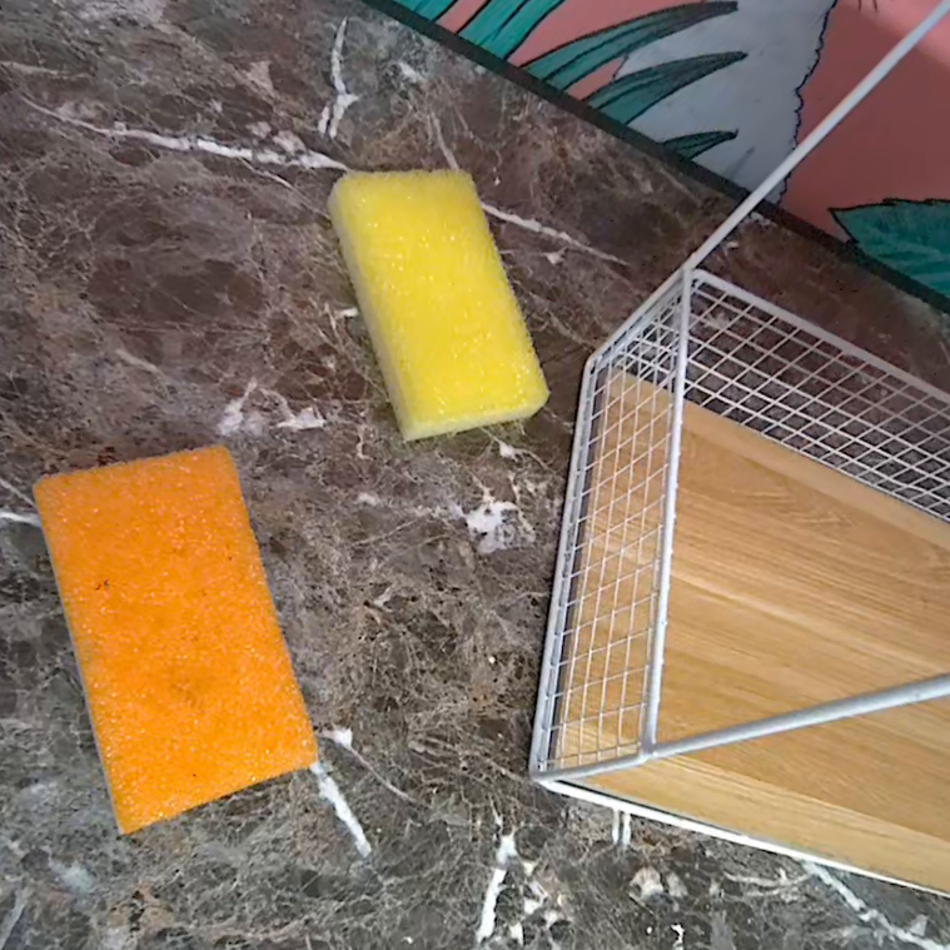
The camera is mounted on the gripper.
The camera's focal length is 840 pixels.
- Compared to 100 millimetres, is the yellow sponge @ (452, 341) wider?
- No.
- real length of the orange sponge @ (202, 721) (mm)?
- 115 millimetres.
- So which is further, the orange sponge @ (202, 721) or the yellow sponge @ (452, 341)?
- The yellow sponge.
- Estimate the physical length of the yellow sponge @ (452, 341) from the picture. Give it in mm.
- 117 millimetres.
